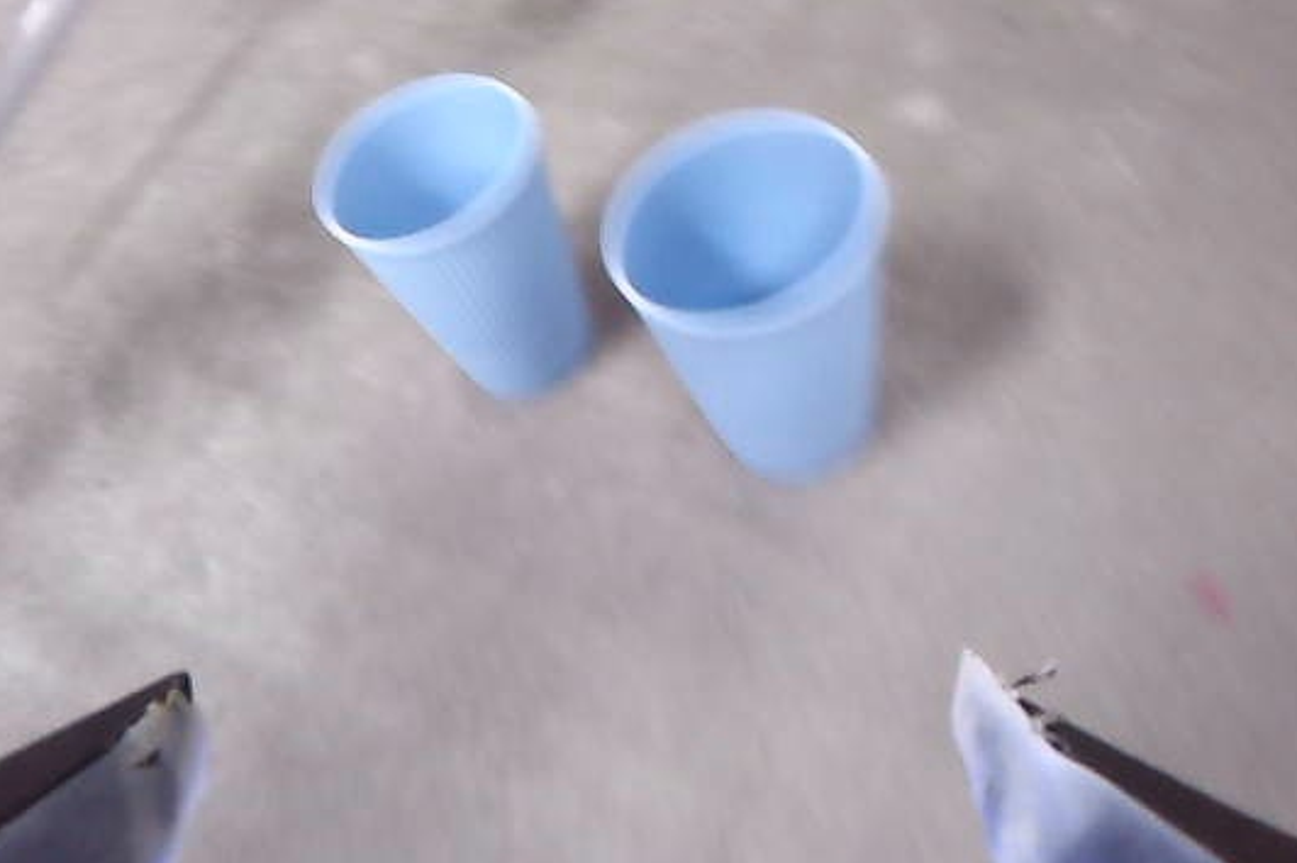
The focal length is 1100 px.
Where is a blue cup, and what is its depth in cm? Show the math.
Pixel: (744, 235)
Opposite edges: (683, 131), (875, 416)
Apparent size = √((875 - 683)² + (416 - 131)²) = 344 px
Physical size ≈ 12.1 cm
Distance = focal length · physical size / apparent size = 1100 · 12.1 / 344 = 38.7 cm
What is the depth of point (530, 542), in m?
0.423
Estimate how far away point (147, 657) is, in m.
0.453
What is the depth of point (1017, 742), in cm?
11.8
